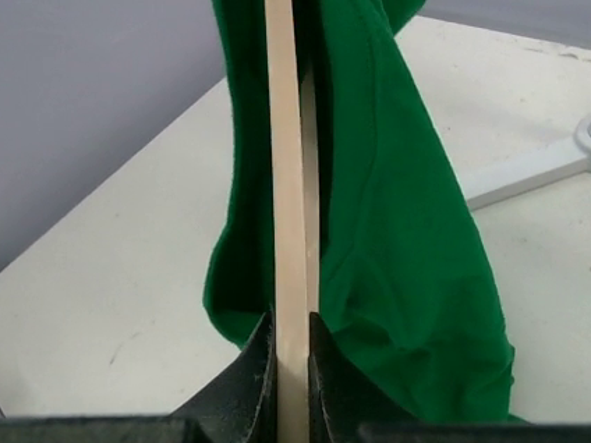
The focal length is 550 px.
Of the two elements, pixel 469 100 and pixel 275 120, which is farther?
pixel 469 100

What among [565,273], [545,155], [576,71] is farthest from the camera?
[576,71]

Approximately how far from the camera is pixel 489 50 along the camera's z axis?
66.1 cm

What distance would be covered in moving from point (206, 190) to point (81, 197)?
23.8 cm

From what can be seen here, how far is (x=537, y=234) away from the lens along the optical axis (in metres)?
0.478

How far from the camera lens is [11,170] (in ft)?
2.366

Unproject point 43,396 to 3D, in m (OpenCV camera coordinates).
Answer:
(-0.258, 0.179, 0.551)

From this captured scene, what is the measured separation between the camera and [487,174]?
51.3 cm

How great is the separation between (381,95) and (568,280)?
0.342 m

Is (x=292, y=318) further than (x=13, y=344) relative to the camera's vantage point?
No

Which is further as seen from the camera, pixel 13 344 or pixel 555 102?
pixel 13 344

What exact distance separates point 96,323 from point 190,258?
0.123 m

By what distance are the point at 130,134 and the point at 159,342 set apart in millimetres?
381

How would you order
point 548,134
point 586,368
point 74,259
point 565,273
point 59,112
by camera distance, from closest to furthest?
point 586,368 → point 565,273 → point 548,134 → point 74,259 → point 59,112

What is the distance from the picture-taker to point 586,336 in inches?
16.04

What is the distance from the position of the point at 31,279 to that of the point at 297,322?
66.0 cm

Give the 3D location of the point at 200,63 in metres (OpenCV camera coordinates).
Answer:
(-0.145, -0.240, 0.846)

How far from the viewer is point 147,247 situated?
64.4cm

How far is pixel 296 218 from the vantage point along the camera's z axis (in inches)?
4.69

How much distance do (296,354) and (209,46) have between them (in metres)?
0.803

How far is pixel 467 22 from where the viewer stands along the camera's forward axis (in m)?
0.730

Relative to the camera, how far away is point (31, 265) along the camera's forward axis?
27.51 inches

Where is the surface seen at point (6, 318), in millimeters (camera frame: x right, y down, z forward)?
(-347, 116, 650)
